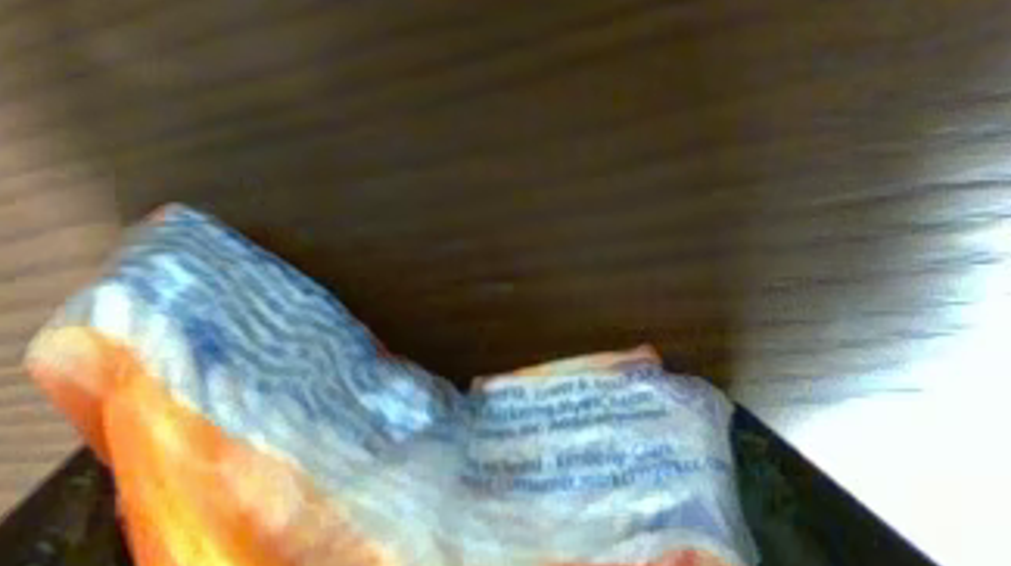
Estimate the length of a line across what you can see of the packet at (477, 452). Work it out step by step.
Actual size: about 5.3 cm
Endpoints: (97, 452), (729, 452)
Apparent size = 729 - 97 = 632 px
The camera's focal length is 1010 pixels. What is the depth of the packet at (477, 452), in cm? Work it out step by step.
Depth = focal length * actual size / apparent size = 1010 * 5.3 / 632 = 8.5 cm
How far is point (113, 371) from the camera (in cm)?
8.4
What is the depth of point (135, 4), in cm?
8.8
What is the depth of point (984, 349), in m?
0.08
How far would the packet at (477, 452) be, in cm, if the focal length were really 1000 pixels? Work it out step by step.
Depth = focal length * actual size / apparent size = 1000 * 5.3 / 632 = 8.4 cm
